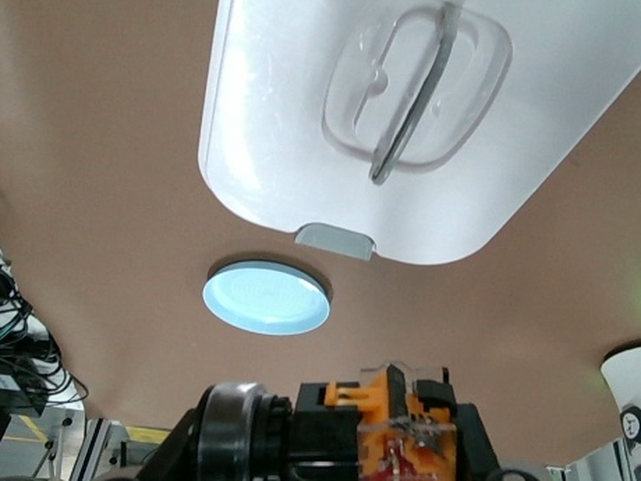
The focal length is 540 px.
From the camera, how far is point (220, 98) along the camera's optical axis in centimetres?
34.4

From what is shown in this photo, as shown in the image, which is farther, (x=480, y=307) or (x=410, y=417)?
(x=480, y=307)

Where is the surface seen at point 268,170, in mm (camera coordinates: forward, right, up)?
(387, -36, 50)

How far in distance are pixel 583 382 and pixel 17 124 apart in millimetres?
949

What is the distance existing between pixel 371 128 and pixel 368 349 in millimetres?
619

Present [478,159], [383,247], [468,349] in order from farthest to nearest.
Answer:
[468,349]
[383,247]
[478,159]

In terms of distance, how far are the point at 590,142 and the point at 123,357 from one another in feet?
2.903

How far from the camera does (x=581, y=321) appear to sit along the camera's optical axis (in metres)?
0.779

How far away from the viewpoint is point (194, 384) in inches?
43.66

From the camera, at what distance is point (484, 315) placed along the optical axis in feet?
2.605

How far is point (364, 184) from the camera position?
388 millimetres

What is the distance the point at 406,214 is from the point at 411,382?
27.3cm

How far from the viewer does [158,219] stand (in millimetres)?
696

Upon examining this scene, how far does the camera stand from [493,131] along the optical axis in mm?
338

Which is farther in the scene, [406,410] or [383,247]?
[383,247]

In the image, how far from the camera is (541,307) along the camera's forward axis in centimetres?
76.2

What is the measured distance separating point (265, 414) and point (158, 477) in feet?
0.092

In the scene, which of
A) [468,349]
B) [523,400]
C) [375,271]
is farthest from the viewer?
[523,400]

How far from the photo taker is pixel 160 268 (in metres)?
0.786

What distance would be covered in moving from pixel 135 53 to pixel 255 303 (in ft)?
1.374

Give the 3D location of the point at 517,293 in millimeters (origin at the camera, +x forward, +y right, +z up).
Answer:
(739, 277, -75)

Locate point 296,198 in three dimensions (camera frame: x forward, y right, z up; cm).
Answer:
(40.6, -1.8, 3.1)

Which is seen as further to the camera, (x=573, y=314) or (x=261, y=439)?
(x=573, y=314)
